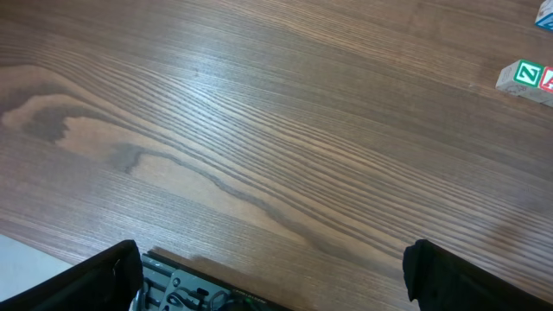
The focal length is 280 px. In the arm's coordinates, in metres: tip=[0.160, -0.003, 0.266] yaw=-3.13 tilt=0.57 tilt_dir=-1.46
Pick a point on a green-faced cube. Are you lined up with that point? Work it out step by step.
Green-faced cube: pixel (521, 76)
Where the gripper would land: (289, 205)
Error right in the picture ≈ 0.285 m
Error up in the picture ≈ 0.164 m
Picture right, in the arm's axes = (cos(yaw), sin(yaw)) = (cos(-3.13), sin(-3.13)) = (-1.000, -0.012)
Picture up, in the arm's axes = (-sin(yaw), cos(yaw)) = (0.012, -1.000)
Move = error right × picture right + error up × picture up = 0.285 × (-1.000, -0.012) + 0.164 × (0.012, -1.000) = (-0.283, -0.167) m
New position = tip + move = (0.160, -0.003) + (-0.283, -0.167) = (-0.123, -0.170) m
Distance to move = √((-0.283)² + (-0.167)²) = 0.329 m
Lined up (within 0.02 m)? 0.329 ≥ 0.02, so no
